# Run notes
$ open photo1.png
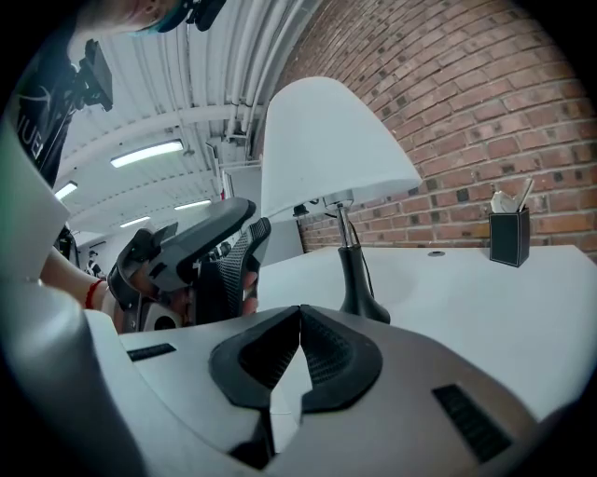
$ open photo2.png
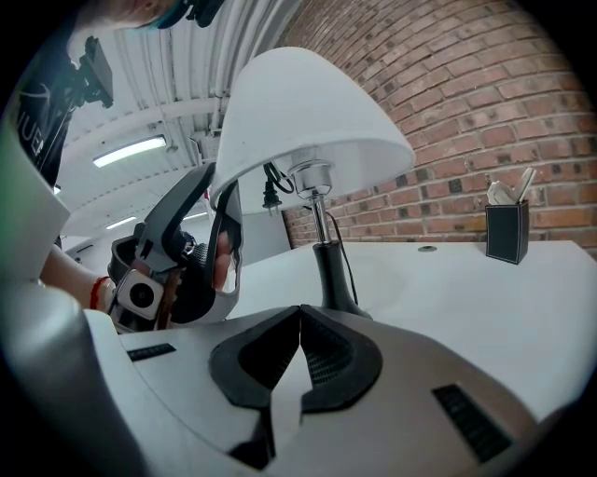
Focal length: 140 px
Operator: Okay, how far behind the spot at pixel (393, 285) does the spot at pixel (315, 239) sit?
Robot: 749 millimetres
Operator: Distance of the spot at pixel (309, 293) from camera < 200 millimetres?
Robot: No
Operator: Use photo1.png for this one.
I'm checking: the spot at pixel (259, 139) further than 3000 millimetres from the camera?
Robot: No
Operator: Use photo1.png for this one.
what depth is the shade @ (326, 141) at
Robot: 103 millimetres
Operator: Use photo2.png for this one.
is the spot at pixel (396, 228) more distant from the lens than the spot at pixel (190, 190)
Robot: Yes
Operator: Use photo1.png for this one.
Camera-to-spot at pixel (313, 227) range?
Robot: 1158 millimetres
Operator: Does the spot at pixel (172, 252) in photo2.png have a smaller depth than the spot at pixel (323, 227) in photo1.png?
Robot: Yes
